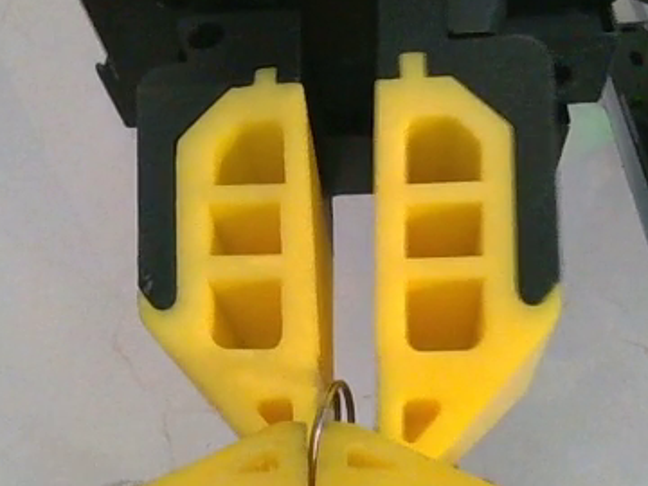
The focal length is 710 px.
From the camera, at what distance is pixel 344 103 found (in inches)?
5.44

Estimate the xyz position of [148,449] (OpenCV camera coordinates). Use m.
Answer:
(-0.077, 0.090, 0.315)

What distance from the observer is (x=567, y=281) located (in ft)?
1.146

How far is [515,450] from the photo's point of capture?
29.6 cm

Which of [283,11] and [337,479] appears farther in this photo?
[283,11]

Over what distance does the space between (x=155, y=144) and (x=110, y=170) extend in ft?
1.184

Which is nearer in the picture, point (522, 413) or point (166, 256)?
point (166, 256)

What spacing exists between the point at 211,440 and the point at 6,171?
0.256 metres

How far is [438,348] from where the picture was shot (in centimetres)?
11.3

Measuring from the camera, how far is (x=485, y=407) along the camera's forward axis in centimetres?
9.9

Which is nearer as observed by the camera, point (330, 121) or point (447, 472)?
point (447, 472)

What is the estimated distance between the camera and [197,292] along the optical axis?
10.3 centimetres

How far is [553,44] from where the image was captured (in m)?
0.134

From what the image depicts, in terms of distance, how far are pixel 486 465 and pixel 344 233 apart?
0.145m

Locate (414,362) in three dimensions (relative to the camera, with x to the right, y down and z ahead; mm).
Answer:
(12, 16, 99)

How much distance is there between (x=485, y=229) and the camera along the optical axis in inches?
3.96

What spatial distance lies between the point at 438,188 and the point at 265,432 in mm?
41

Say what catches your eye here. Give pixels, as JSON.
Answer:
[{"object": "keyring", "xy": [337, 402]}]
